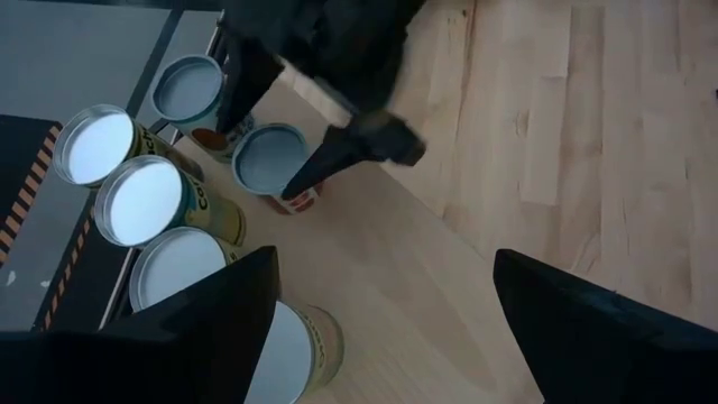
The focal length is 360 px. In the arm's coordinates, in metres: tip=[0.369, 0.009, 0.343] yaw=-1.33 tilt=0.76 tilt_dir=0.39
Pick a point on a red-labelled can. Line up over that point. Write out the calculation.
Red-labelled can: at (270, 156)
Going straight down, the gripper lands at: (410, 325)
Error right in the image ≈ -0.104 m
Error up in the image ≈ 0.127 m
Image right, in the arm's axes = (cos(yaw), sin(yaw)) = (cos(-1.33), sin(-1.33)) = (0.238, -0.971)
Image up, in the arm's axes = (-sin(yaw), cos(yaw)) = (0.971, 0.238)
Move = error right × image right + error up × image up = -0.104 × (0.238, -0.971) + 0.127 × (0.971, 0.238) = (0.099, 0.131) m
New position = tip + move = (0.369, 0.009) + (0.099, 0.131) = (0.468, 0.140) m
Distance to move = √(0.099² + 0.131²) = 0.164 m
Lined up already (within 0.02 m)? 0.164 ≥ 0.02, so no
